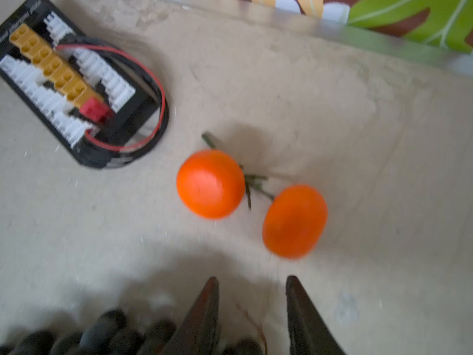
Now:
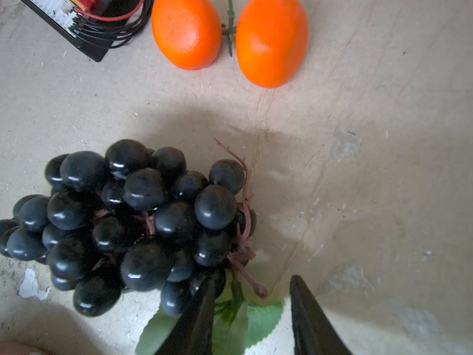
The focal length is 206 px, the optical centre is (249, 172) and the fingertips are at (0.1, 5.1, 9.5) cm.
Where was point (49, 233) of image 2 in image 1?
out of view
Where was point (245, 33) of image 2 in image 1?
[274, 217]
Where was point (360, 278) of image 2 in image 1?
out of view
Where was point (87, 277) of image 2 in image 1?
out of view
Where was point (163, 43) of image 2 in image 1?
[186, 197]
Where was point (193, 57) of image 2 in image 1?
[214, 214]
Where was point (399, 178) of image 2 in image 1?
[388, 348]
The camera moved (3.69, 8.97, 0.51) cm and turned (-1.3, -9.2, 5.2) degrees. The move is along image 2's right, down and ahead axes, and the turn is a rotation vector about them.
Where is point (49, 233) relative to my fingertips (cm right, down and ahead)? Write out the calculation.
Match in image 1: out of view, so can't triangulate
Estimated depth: about 9.6 cm
Right of the camera: about -9.4 cm
Down from the camera: about 2.7 cm
From the fingertips = (right, down, depth) - fingertips = (-9.4, 2.7, 9.6) - (0.1, 5.1, 9.5) = (-9.5, -2.4, 0.1) cm
Between the fingers? no
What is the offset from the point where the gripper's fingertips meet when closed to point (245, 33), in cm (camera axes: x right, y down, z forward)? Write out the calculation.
Match in image 1: (274, 217)
Lens distortion: small
With the camera's turn undone = (274, 217) rotated by (1.3, 9.2, -5.2) degrees = (312, 210)
Disparity in y = 210 - 33 = 177 px
Pixels from centre = 210 - 172 = 38 px
Depth = (focal length * move down - pixels from centre * move ahead) / disparity = (206 * 8.97 - 38 * 0.51) / 177 = (1847.82 - 19.38) / 177 = 1828.44 / 177 = 10.3 cm
Right of the camera: about -0.2 cm
Down from the camera: about -6.5 cm
From the fingertips = (right, down, depth) - fingertips = (-0.2, -6.5, 10.3) - (0.1, 5.1, 9.5) = (-0.3, -11.6, 0.8) cm
Between the fingers? no
